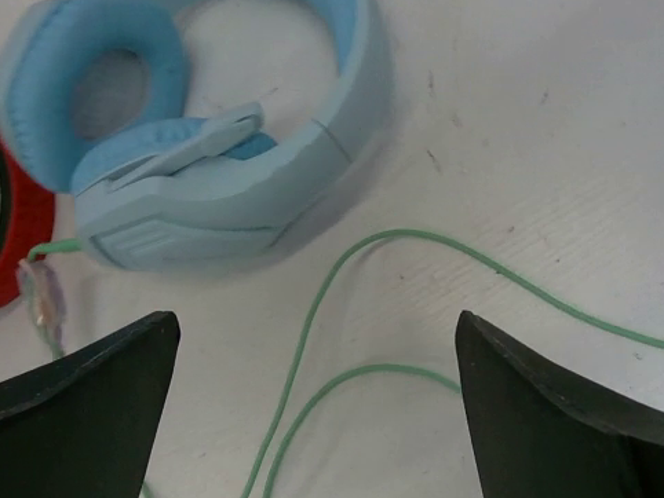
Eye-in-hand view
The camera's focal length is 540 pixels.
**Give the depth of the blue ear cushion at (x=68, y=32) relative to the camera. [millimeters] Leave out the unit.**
261

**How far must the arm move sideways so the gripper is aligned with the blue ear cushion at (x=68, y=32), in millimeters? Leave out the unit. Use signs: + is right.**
-128

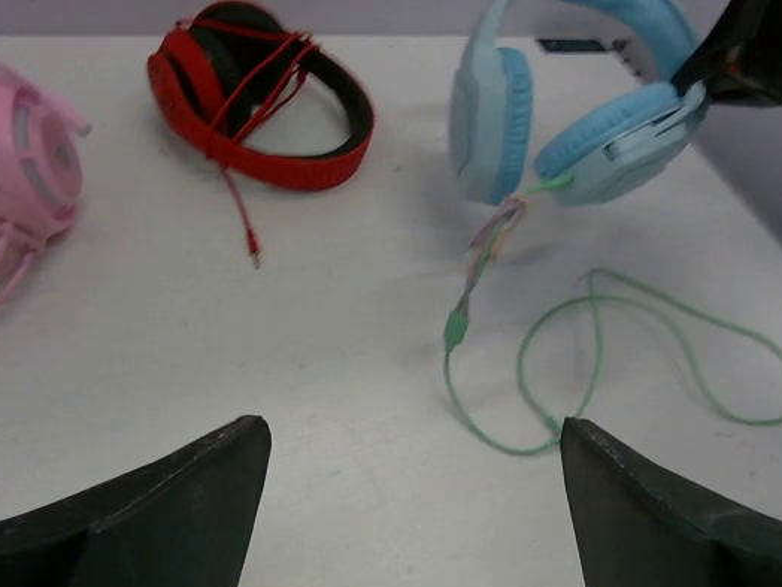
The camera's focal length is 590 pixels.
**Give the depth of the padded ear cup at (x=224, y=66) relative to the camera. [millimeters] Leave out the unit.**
454

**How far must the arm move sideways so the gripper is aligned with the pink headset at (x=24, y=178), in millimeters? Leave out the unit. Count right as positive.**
-251

